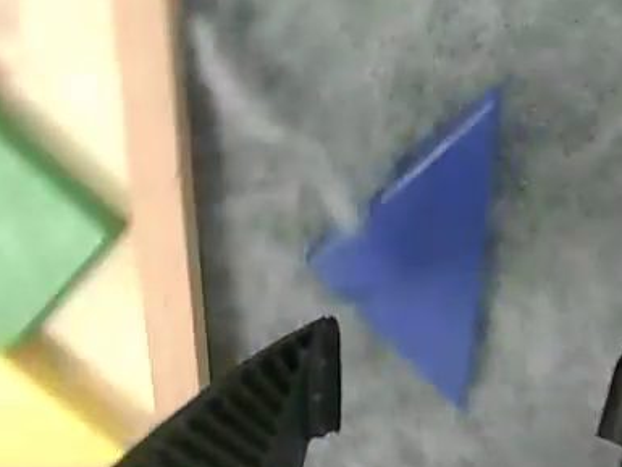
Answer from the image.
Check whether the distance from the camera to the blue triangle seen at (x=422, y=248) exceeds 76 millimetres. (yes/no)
Yes.
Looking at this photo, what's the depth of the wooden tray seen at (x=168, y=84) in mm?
134 millimetres.
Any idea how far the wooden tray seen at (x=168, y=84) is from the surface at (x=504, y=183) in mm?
67 millimetres.
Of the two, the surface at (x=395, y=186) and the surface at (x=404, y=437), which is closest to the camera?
The surface at (x=395, y=186).
